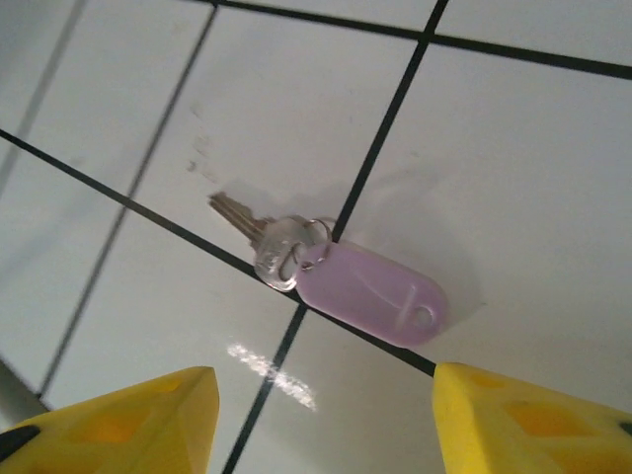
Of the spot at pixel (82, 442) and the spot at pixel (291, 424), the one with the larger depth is the spot at pixel (291, 424).
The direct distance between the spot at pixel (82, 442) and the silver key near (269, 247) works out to 86 mm.
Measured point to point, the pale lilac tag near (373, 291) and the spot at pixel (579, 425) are 64 mm apart.
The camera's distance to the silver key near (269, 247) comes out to 139 mm.
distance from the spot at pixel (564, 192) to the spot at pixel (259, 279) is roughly 101 mm
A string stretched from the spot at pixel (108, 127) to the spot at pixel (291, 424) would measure 161 mm.
